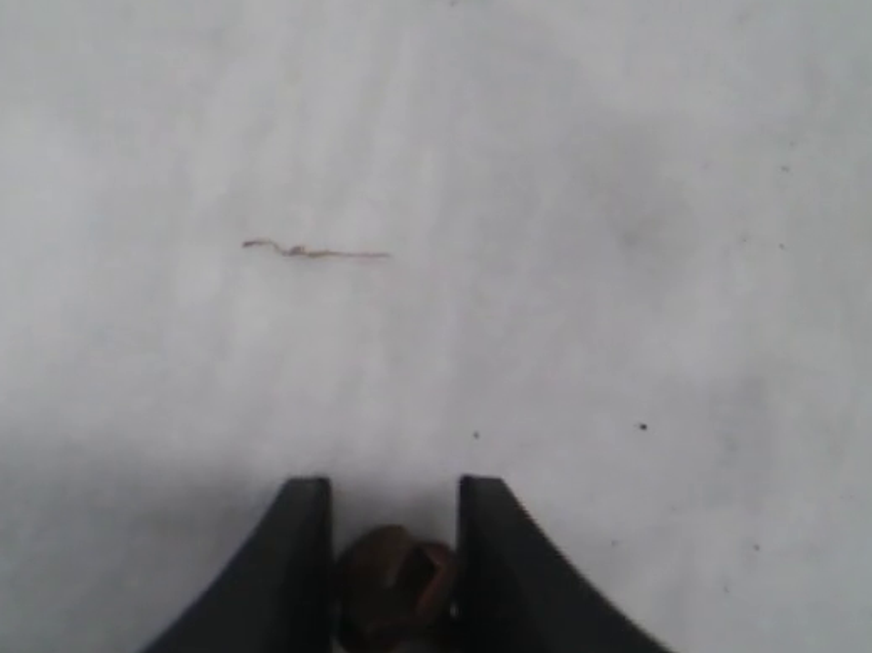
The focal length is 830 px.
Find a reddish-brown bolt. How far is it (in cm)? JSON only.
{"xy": [388, 586], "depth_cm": 11.4}
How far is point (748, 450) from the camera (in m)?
0.150
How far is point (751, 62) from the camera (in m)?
0.150
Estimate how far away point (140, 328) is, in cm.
11.2
